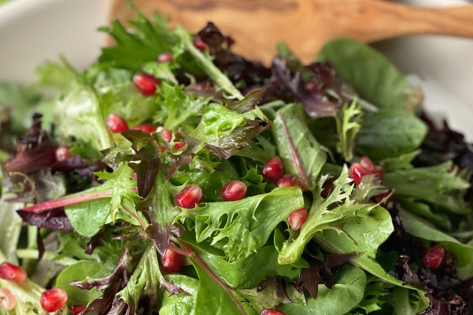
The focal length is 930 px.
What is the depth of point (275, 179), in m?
0.28
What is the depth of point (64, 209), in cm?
28.9
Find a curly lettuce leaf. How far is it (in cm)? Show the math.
Position in the image: (241, 221)
Edges: (194, 234), (303, 204)
Size in the image = sqrt((303 - 194)^2 + (234 - 204)^2) = 113 px
Physical size: about 3.2 cm
Depth = focal length * physical size / size in the image = 930 * 3.2 / 113 = 26.3 cm
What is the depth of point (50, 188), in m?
0.30
